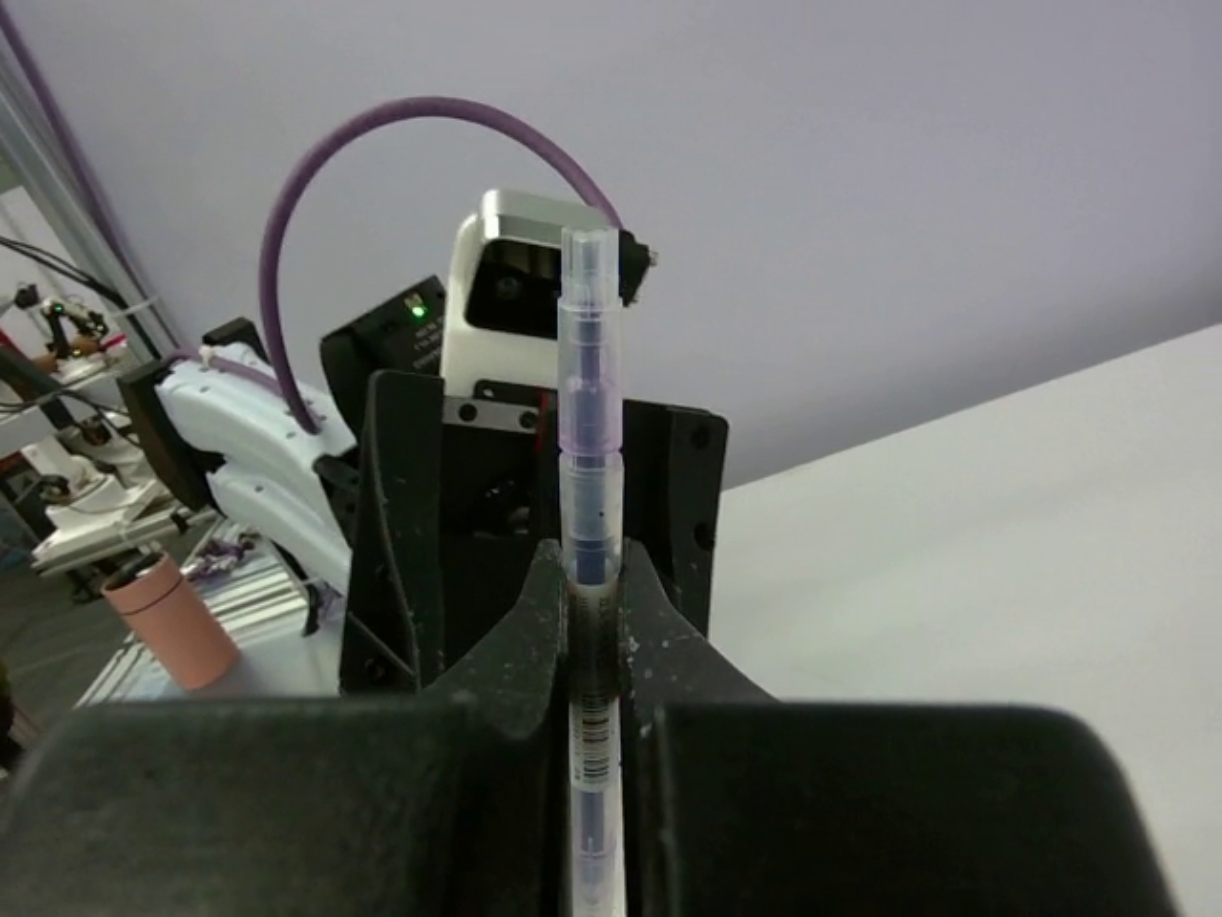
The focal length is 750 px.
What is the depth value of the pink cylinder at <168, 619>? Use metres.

0.720 metres.

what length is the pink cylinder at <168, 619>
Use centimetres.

14.4 centimetres.

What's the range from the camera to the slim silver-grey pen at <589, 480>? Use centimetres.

11.3 centimetres.

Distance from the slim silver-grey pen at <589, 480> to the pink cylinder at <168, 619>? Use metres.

0.756 metres.

